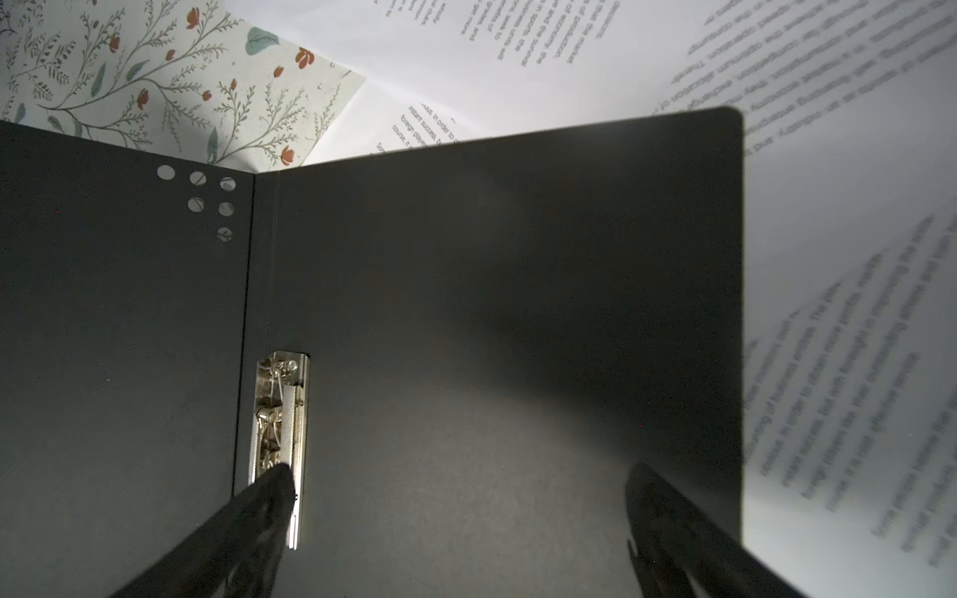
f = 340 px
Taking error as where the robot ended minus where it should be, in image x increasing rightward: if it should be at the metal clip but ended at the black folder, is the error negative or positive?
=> positive
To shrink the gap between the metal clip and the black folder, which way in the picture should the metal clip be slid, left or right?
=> right
